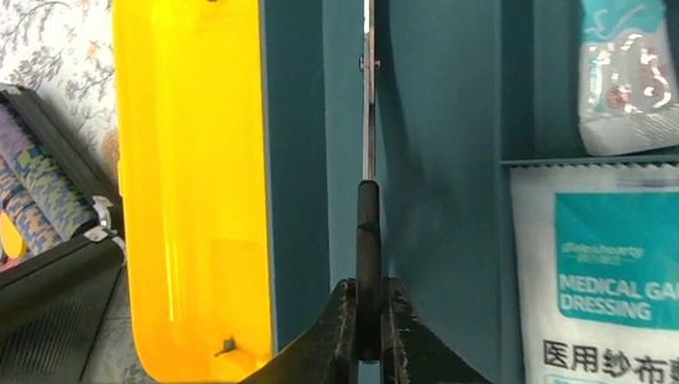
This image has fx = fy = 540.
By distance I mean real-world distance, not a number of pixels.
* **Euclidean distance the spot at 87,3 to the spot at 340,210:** 0.39 metres
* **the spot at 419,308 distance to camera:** 0.17 metres
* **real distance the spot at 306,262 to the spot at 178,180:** 0.15 metres
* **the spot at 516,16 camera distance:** 0.14 metres
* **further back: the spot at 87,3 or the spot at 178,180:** the spot at 87,3
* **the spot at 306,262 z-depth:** 0.18 metres
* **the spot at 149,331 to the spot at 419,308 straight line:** 0.20 metres
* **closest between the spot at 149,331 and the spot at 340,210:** the spot at 340,210
